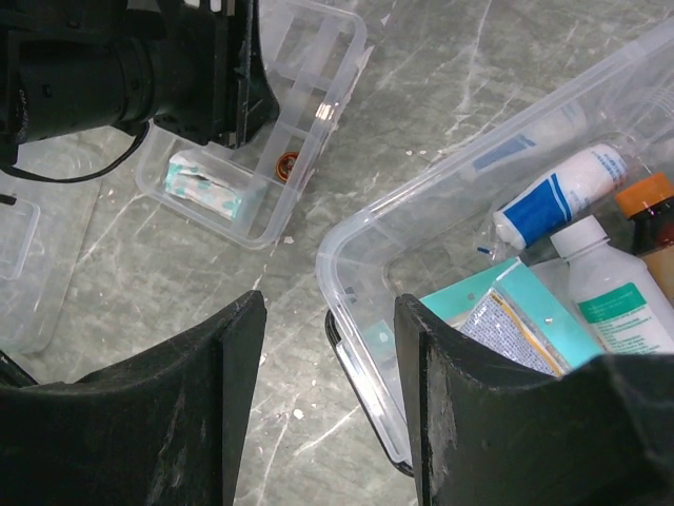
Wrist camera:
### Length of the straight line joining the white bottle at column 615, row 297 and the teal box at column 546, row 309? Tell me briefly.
Close to 3.7 centimeters.

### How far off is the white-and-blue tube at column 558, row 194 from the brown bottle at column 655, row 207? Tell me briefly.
Just about 5.2 centimeters.

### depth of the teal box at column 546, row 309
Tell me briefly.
Looks like 25.2 centimeters.

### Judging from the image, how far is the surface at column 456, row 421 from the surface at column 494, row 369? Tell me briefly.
Roughly 1.4 centimeters.

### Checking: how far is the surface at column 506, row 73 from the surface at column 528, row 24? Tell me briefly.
About 4.0 centimeters apart.

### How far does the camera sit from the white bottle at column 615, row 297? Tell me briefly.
23.3 centimeters or so.

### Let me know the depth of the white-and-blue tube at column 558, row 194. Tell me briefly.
25.9 centimeters, roughly.

